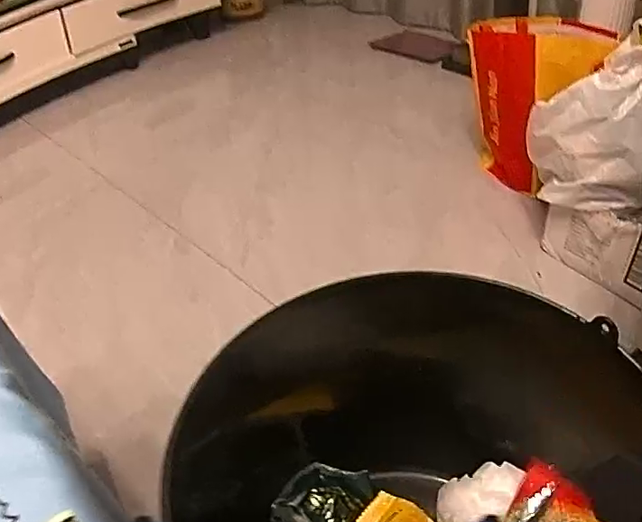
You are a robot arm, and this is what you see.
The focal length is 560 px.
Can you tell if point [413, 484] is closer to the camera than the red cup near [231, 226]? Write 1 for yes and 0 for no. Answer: Red cup not found
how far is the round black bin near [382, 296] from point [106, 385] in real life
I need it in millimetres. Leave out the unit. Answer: 625
